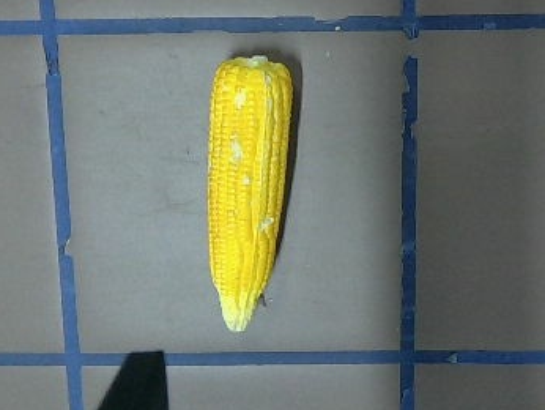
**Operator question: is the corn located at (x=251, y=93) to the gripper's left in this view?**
yes

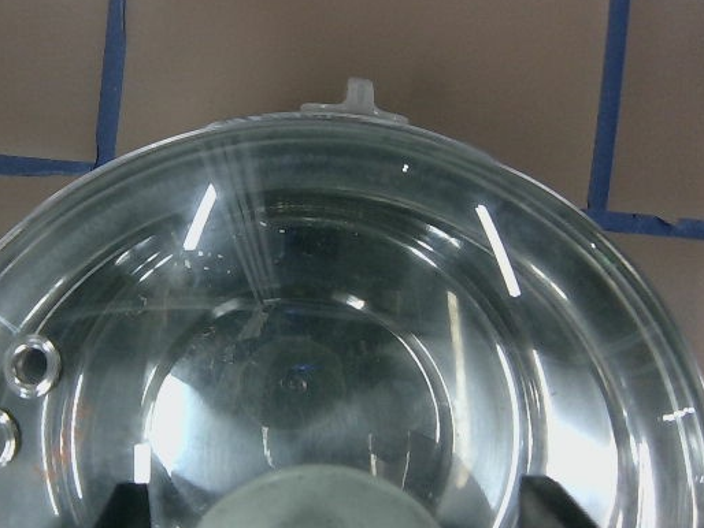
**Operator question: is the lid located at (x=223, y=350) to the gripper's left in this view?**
yes

